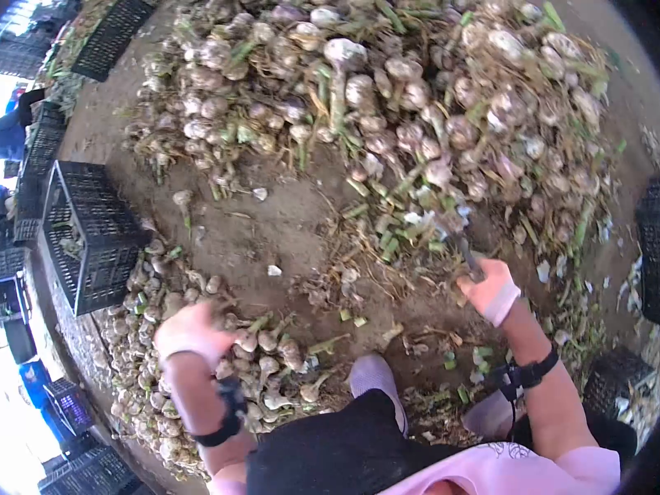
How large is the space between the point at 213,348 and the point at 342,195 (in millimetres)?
352

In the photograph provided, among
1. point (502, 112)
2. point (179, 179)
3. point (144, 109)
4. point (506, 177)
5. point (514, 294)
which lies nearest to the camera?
point (502, 112)

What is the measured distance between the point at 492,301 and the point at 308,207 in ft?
1.206

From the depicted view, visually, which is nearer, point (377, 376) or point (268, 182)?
point (377, 376)

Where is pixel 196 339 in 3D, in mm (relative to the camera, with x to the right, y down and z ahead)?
(-169, 118, 276)

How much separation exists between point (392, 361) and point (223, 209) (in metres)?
0.497

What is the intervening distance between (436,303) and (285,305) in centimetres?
31.1

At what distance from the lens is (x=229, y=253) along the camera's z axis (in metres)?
0.544

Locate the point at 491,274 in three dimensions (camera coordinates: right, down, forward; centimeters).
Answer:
(22.3, 3.7, 29.6)

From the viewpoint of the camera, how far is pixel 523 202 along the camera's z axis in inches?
15.56

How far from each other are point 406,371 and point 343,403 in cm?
17.3

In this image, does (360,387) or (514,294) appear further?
(360,387)

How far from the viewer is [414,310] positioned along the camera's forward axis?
467 mm

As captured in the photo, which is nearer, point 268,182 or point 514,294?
point 514,294

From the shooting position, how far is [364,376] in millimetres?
464

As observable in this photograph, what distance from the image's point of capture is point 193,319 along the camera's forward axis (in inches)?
11.60

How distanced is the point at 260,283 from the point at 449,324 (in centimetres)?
41.0

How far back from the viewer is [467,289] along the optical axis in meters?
0.319

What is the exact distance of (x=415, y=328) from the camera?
469mm

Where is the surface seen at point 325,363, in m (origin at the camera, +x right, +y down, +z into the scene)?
(-0.008, 0.258, 0.522)

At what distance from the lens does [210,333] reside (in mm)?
299

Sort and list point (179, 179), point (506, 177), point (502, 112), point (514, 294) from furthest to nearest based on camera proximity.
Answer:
point (179, 179) → point (506, 177) → point (514, 294) → point (502, 112)

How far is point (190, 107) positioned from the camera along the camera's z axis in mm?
353
